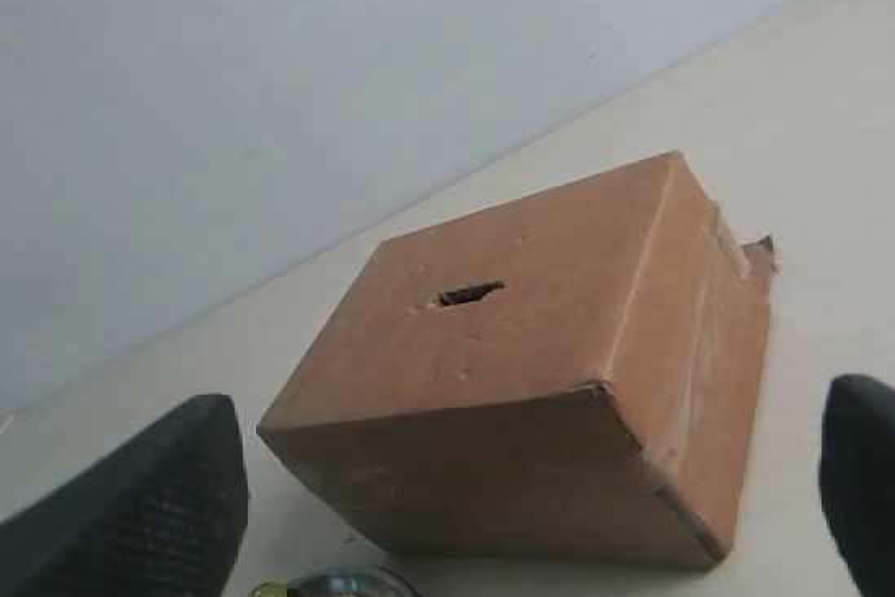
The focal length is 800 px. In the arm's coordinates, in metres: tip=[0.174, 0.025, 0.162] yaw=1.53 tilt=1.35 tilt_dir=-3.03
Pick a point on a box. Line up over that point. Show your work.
Box: at (530, 380)
Going straight down, the gripper lands: below the image
Offset right in the image ≈ -0.055 m
Offset up in the image ≈ 0.115 m
Image right, in the arm's axes = (cos(yaw), sin(yaw)) = (cos(1.53), sin(1.53)) = (0.041, 0.999)
Image up, in the arm's axes = (-sin(yaw), cos(yaw)) = (-0.999, 0.041)
Move = offset right × image right + offset up × image up = -0.055 × (0.041, 0.999) + 0.115 × (-0.999, 0.041) = (-0.117, -0.050) m
Goal = tip + move = (0.174, 0.025) + (-0.117, -0.050) = (0.057, -0.025) m
Distance to move = √((-0.117)² + (-0.050)²) = 0.127 m
Lined up before moving (within 0.02 m)? 0.127 ≥ 0.02, so no
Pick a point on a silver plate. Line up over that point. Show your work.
Silver plate: at (385, 592)
Going straight down, the gripper lands: below the image
Offset right in the image ≈ -0.193 m
Offset up in the image ≈ 0.129 m
Image right, in the arm's axes = (cos(yaw), sin(yaw)) = (cos(1.53), sin(1.53)) = (0.041, 0.999)
Image up, in the arm's axes = (-sin(yaw), cos(yaw)) = (-0.999, 0.041)
Move = offset right × image right + offset up × image up = -0.193 × (0.041, 0.999) + 0.129 × (-0.999, 0.041) = (-0.137, -0.188) m
Goal = tip + move = (0.174, 0.025) + (-0.137, -0.188) = (0.037, -0.163) m
Distance to move = √((-0.137)² + (-0.188)²) = 0.233 m
Lined up before moving (within 0.02 m)? 0.233 ≥ 0.02, so no
